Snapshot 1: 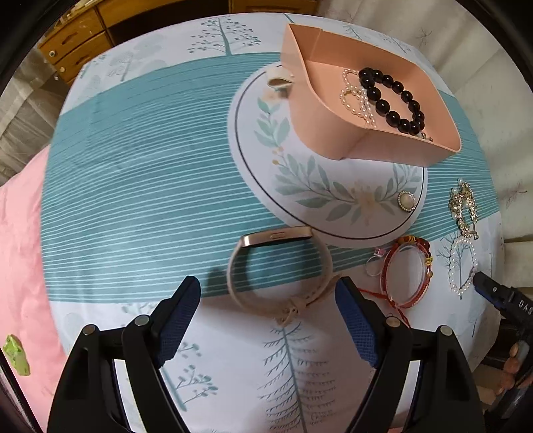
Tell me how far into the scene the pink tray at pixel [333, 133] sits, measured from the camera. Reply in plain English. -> Roughly 11.9 cm from the viewpoint.
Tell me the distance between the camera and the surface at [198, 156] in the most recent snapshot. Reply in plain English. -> The camera is 14.3 cm from the surface at [198, 156] in the most recent snapshot.
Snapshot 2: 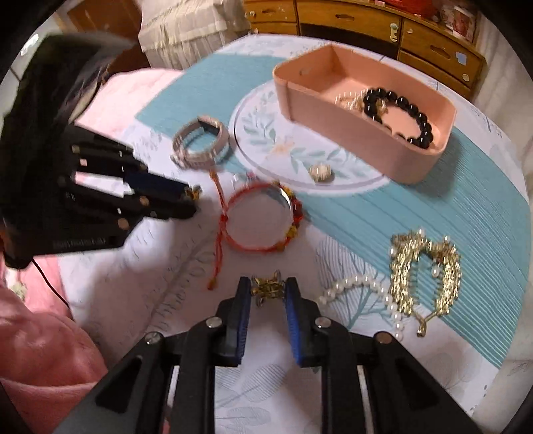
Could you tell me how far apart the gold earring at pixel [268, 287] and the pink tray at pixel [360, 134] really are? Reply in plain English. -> I get 13.6 cm.
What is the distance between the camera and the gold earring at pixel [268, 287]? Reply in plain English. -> Somewhere near 12.9 cm.
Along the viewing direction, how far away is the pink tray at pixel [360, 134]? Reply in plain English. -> Somewhere near 13.8 cm.
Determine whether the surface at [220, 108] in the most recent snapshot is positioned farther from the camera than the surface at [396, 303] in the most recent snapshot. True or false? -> true
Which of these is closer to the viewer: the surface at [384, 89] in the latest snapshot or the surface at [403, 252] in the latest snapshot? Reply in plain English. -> The surface at [403, 252] in the latest snapshot is closer to the camera.
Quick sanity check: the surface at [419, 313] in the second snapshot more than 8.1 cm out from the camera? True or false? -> true
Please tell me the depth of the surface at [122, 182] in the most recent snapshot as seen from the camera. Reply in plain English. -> Maybe 22.4 cm.
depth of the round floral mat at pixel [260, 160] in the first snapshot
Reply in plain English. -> About 14.6 cm.
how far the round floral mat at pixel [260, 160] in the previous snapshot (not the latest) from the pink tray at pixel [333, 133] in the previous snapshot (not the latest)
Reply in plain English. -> 5.6 cm or so.
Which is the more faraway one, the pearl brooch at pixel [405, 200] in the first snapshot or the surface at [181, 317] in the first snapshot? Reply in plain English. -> the pearl brooch at pixel [405, 200] in the first snapshot
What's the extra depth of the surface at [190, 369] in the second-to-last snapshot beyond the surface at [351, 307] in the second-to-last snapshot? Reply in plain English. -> My estimate is 3.2 cm.
